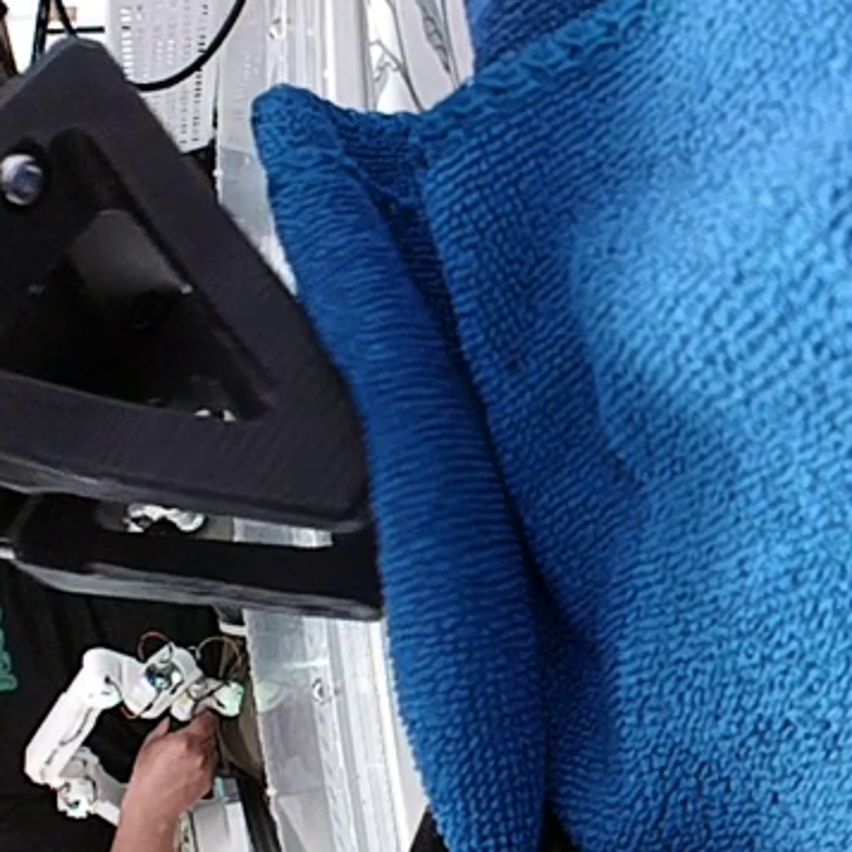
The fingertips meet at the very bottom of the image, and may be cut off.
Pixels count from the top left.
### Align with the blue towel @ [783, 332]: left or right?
Easy: right.

